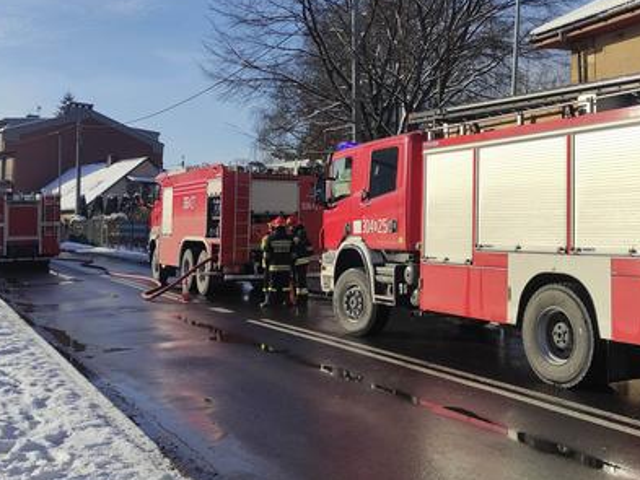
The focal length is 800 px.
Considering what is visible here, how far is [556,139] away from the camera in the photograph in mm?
7662

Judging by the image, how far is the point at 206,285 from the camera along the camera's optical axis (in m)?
16.9

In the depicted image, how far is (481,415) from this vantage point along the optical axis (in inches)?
262

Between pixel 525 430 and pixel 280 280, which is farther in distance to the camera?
pixel 280 280

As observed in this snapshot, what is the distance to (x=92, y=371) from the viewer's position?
28.9 feet

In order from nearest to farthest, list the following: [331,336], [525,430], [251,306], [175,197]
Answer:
[525,430] → [331,336] → [251,306] → [175,197]

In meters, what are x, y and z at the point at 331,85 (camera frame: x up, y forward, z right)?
(4.51, 23.20, 0.33)

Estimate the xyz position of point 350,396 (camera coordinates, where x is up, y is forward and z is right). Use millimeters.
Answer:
(-1417, 7453, 290)

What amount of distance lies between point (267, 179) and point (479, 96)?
9.64m

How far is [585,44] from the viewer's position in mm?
15604

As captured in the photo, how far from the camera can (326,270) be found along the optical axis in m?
11.9

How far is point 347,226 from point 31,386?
513 centimetres

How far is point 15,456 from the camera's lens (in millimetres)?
5327

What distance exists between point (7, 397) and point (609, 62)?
12401mm

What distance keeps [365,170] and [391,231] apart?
116cm

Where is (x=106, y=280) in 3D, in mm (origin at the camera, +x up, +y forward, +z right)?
(-1017, 21403, -5463)

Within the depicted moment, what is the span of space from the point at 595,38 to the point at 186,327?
9617 mm

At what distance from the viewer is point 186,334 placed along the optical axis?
11504mm

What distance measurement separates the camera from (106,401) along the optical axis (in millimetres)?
6987

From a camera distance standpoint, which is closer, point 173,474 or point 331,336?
point 173,474

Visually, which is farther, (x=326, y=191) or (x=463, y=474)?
(x=326, y=191)

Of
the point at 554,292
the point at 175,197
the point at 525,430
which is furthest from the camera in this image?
the point at 175,197

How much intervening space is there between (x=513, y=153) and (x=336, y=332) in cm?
424
